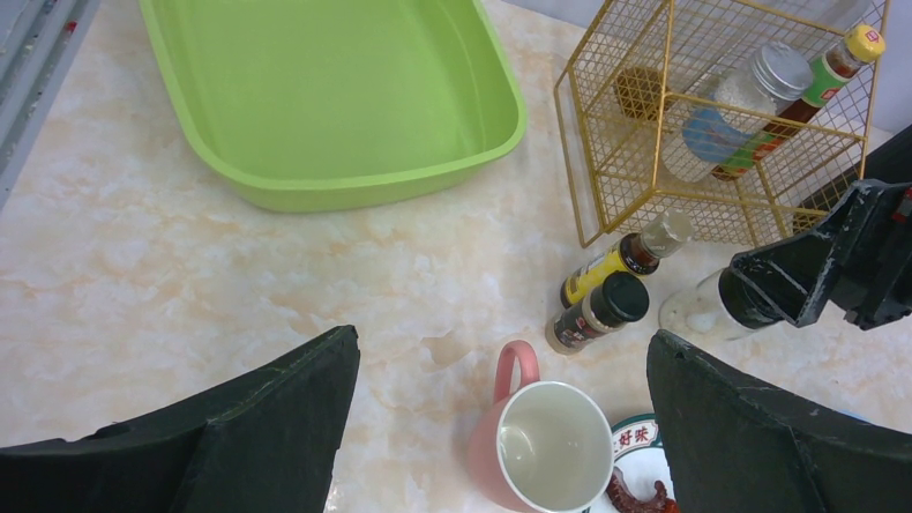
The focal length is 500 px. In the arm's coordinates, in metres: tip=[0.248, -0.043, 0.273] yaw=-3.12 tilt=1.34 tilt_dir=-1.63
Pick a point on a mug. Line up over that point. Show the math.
Mug: pixel (542, 436)
Where the gripper would land: (378, 451)
Error right in the image ~ 0.119 m
Error up in the image ~ 0.012 m
Image right, in the arm's axes = (cos(yaw), sin(yaw)) = (cos(-3.12), sin(-3.12)) = (-1.000, -0.022)
Image up, in the arm's axes = (-sin(yaw), cos(yaw)) = (0.022, -1.000)
Move = error right * image right + error up * image up = 0.119 * (-1.000, -0.022) + 0.012 * (0.022, -1.000) = (-0.119, -0.015) m
New position = tip + move = (0.248, -0.043) + (-0.119, -0.015) = (0.129, -0.058) m
Length of the move = sqrt((-0.119)**2 + (-0.015)**2) = 0.120 m
Already lined up (within 0.02 m)? 0.120 >= 0.02, so no
